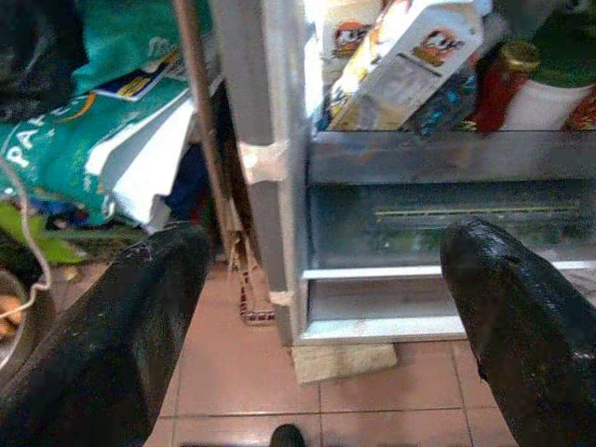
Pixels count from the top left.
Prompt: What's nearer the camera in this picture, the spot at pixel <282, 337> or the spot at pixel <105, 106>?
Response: the spot at pixel <105, 106>

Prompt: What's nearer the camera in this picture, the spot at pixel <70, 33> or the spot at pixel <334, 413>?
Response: the spot at pixel <70, 33>

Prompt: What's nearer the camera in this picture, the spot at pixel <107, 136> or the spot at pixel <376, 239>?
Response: the spot at pixel <107, 136>

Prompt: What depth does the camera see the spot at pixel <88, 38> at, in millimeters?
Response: 430 millimetres

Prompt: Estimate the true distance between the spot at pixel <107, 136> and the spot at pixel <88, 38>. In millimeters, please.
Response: 115 millimetres

